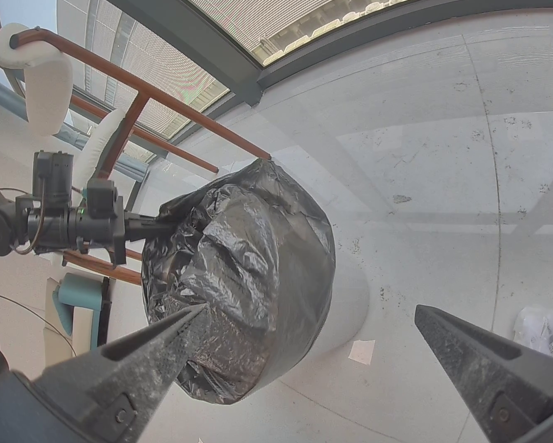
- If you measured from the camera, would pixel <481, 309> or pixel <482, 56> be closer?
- Pixel <481, 309>
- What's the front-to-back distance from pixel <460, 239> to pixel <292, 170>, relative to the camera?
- 30.5cm
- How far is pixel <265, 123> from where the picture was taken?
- 72.8cm
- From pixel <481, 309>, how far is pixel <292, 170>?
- 48.9cm
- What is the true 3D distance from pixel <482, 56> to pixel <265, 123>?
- 67.3cm
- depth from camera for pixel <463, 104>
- 26.5cm
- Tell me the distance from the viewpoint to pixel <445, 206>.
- 26.6cm
